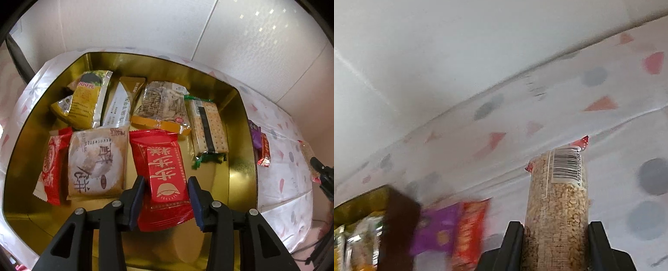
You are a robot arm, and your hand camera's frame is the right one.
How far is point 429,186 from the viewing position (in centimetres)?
32.8

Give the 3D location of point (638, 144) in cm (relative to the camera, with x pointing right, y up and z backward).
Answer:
(11.3, -0.6, -20.0)

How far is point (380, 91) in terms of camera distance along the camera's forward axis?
16.00 inches

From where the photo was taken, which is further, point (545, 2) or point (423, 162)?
point (423, 162)

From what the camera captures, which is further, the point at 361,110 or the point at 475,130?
the point at 361,110

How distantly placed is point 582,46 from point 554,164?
25.8 centimetres

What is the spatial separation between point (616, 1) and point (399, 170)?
39.5 cm

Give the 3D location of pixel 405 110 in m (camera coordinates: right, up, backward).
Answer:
(-0.165, 0.043, -0.435)

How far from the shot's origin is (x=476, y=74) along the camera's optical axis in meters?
0.37

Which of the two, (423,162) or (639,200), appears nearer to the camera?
(639,200)

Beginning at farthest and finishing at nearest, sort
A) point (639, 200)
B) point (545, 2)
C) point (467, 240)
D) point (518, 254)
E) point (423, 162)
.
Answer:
point (423, 162)
point (545, 2)
point (467, 240)
point (639, 200)
point (518, 254)

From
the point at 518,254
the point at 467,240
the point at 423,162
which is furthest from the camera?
the point at 423,162

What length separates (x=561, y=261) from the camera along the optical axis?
0.09 metres

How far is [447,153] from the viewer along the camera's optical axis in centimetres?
34.5

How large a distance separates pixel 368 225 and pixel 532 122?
263 mm

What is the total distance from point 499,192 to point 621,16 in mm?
266

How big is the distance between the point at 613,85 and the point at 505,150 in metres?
0.13

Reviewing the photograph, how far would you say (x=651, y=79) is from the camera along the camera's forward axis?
229 millimetres

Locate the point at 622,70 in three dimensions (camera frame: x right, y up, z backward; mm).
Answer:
(127, 73, -259)

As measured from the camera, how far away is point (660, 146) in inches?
7.33

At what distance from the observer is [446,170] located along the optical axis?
324 millimetres

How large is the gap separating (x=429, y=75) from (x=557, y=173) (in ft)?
1.02

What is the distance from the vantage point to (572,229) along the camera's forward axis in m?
0.10
